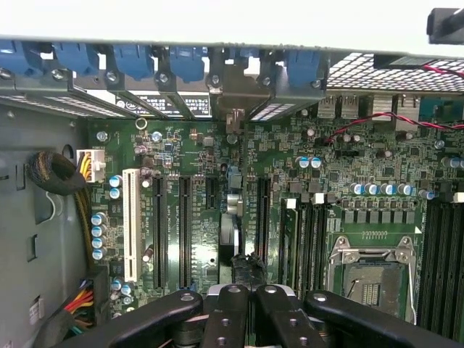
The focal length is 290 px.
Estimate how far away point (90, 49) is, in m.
0.100
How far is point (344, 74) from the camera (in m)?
0.156
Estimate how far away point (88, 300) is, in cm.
20.1
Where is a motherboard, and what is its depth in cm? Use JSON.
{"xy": [330, 206], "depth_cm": 22.2}
